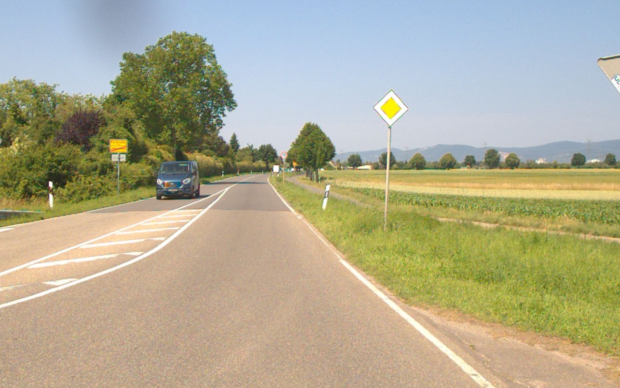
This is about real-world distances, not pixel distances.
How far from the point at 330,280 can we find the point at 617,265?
578cm

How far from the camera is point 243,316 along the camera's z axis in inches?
313

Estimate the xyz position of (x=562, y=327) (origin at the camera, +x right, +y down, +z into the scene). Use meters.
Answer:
(2.38, 1.20, 7.60)

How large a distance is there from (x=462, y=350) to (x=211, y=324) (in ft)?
7.89

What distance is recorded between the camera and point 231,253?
14196 millimetres

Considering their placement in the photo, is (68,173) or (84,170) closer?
(68,173)

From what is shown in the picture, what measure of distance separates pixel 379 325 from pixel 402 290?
2.11 metres

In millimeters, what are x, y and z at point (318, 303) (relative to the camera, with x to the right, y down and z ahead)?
(89, 1197, 9009)

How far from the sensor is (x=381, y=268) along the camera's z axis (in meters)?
11.8

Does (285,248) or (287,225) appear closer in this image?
(285,248)

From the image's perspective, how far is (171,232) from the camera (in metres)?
18.7

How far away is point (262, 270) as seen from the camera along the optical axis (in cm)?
1202

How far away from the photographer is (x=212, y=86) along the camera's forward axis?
7577cm

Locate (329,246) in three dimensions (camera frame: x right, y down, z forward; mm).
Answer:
(384, 1009, 15847)

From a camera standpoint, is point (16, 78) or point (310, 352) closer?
point (310, 352)

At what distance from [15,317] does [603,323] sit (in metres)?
5.83

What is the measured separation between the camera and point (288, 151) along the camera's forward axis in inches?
2747

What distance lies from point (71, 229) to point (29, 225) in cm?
262

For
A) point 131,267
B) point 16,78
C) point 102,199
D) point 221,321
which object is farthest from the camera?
point 16,78

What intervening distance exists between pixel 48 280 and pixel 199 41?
68.5m

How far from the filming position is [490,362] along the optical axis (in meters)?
6.44

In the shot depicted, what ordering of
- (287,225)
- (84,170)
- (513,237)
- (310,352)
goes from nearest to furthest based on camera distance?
(310,352), (513,237), (287,225), (84,170)

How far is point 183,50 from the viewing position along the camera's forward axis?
247 ft
